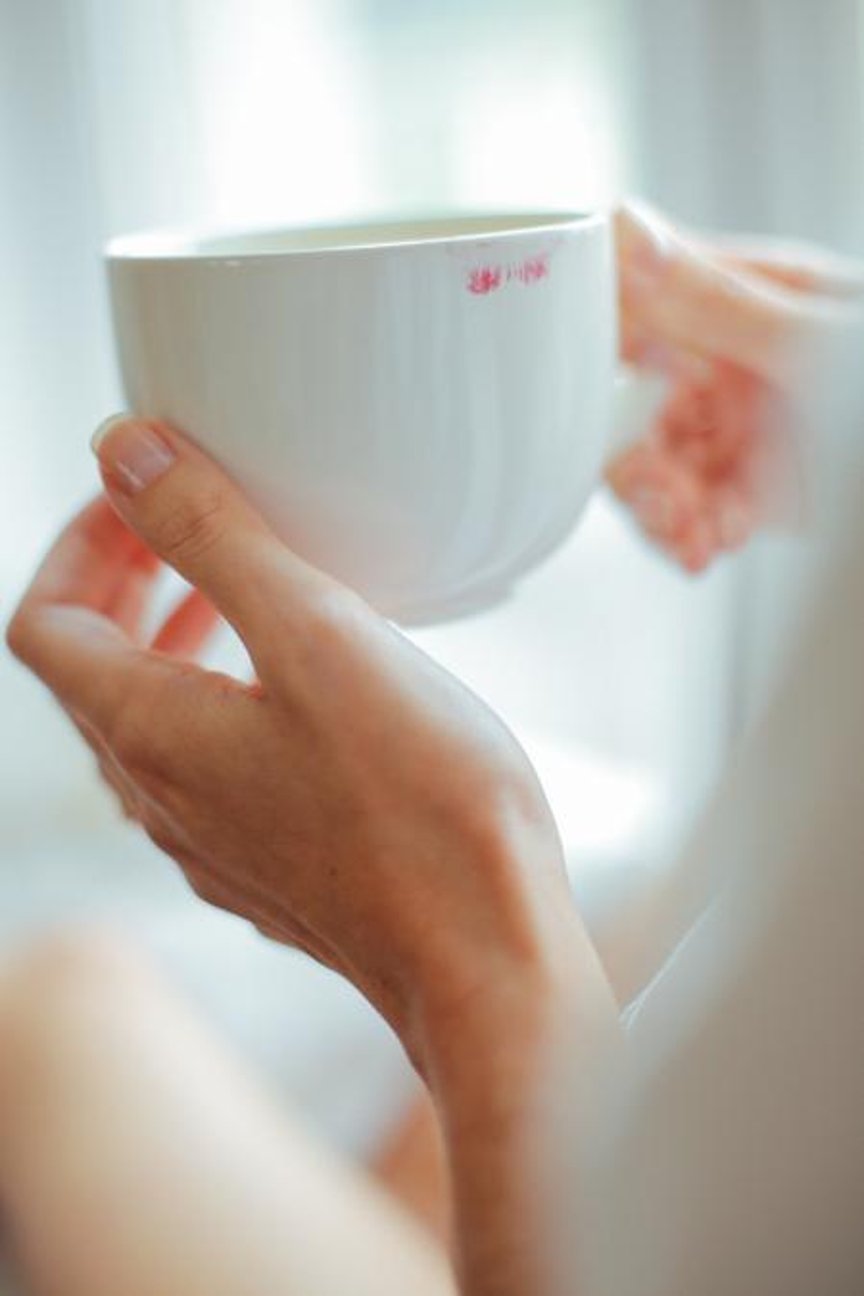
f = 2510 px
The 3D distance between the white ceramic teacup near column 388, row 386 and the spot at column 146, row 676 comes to 9.0 cm.
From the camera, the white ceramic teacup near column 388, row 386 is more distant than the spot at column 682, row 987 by 6.8 cm.
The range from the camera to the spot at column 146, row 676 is 55.4 cm.
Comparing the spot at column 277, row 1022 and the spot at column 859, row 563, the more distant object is the spot at column 277, row 1022.
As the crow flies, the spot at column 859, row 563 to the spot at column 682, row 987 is 8.5 cm.
